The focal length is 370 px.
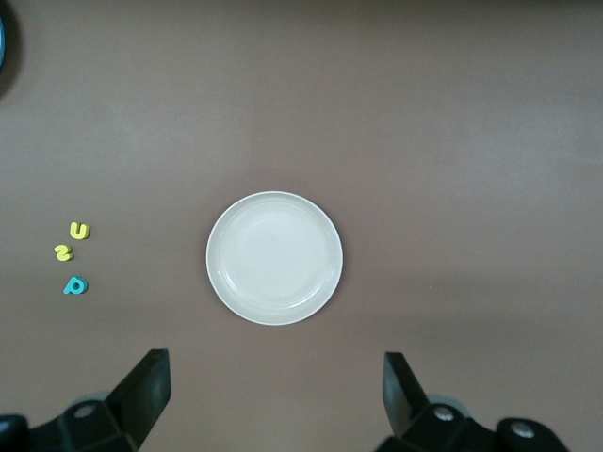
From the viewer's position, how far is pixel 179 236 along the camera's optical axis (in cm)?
55.5

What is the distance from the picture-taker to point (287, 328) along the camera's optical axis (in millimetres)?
566

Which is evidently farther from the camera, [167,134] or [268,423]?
[268,423]

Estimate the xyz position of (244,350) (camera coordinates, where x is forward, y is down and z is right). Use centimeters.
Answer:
(57.1, 19.4, -9.3)

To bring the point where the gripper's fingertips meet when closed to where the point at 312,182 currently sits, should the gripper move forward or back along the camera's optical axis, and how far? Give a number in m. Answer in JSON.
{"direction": "forward", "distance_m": 0.381}

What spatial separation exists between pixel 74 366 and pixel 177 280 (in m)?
0.222

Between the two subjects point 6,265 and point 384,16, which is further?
point 6,265

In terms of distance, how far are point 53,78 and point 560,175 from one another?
767mm

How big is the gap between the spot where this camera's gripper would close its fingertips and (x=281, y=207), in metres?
0.387

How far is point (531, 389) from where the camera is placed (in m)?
0.571

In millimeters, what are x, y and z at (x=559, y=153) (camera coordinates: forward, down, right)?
(537, -111, 379)

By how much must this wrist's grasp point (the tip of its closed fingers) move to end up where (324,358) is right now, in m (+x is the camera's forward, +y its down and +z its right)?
(0.406, 0.145, 0.043)

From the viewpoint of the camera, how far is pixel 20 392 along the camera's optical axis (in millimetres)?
581

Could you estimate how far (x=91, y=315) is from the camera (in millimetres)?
569

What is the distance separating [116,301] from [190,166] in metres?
0.243

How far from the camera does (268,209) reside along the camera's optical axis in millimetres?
542

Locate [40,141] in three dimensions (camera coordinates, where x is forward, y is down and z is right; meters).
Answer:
(0.542, -0.129, -0.396)

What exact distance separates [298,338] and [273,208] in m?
0.206

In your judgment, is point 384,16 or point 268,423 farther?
point 268,423

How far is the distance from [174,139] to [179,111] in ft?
0.137

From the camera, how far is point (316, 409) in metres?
0.578

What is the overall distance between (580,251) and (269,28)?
1.880 ft

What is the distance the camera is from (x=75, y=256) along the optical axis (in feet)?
1.834

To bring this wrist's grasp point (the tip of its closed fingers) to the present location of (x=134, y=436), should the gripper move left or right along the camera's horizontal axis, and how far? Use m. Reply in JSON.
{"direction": "left", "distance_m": 0.045}

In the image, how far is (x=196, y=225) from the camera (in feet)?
1.814
